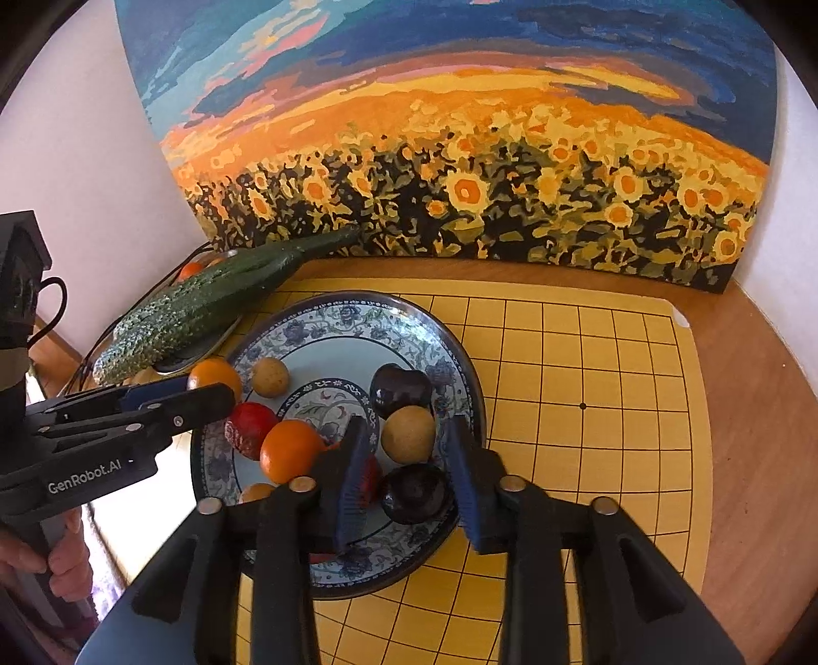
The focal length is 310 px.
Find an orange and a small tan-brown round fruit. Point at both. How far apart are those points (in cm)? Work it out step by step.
Orange: pixel (291, 446), depth ≈ 13.1 cm
Small tan-brown round fruit: pixel (407, 437), depth ≈ 12.2 cm
Gap in the image plane ≈ 5.5 cm
Depth gap = 13.1 - 12.2 = 0.9 cm
Total distance = √(gap in the image plane² + depth gap²) = √(5.5² + 0.9²) = 5.6 cm
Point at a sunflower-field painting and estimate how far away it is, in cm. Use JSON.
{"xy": [600, 135], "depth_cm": 12.2}
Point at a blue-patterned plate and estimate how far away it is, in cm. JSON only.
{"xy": [331, 340], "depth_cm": 19.4}
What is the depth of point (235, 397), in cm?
15.8
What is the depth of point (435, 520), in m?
0.117
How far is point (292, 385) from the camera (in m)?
0.182
